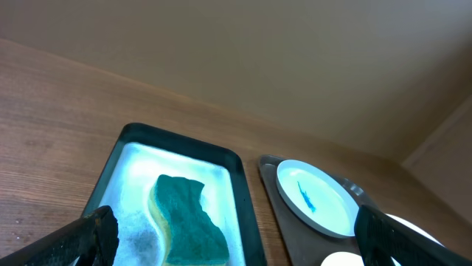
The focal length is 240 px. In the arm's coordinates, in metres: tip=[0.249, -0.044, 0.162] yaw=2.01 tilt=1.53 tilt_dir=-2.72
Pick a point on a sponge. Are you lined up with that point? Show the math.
Sponge: at (195, 241)
Where the gripper would land if lowered straight down: below the picture
Error right in the picture ≈ 0.022 m
Error up in the picture ≈ 0.097 m
Picture right, in the arm's axes = (cos(yaw), sin(yaw)) = (cos(2.01), sin(2.01)) = (-0.425, 0.905)
Picture up, in the arm's axes = (-sin(yaw), cos(yaw)) = (-0.905, -0.425)
Move = error right · picture right + error up · picture up = 0.022 · (-0.425, 0.905) + 0.097 · (-0.905, -0.425) = (-0.097, -0.021) m
New position = tip + move = (0.249, -0.044) + (-0.097, -0.021) = (0.152, -0.065) m
Distance to move = √((-0.097)² + (-0.021)²) = 0.099 m
Lined up (within 0.02 m)? 0.099 ≥ 0.02, so no
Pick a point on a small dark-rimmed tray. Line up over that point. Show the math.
Small dark-rimmed tray: at (310, 246)
Where the gripper would land if lowered straight down: below the picture
Error right in the picture ≈ 0.205 m
Error up in the picture ≈ 0.168 m
Picture right, in the arm's axes = (cos(yaw), sin(yaw)) = (cos(2.01), sin(2.01)) = (-0.425, 0.905)
Picture up, in the arm's axes = (-sin(yaw), cos(yaw)) = (-0.905, -0.425)
Move = error right · picture right + error up · picture up = 0.205 · (-0.425, 0.905) + 0.168 · (-0.905, -0.425) = (-0.239, 0.114) m
New position = tip + move = (0.249, -0.044) + (-0.239, 0.114) = (0.010, 0.070) m
Distance to move = √((-0.239)² + 0.114²) = 0.265 m
Lined up already (within 0.02 m)? 0.265 ≥ 0.02, so no
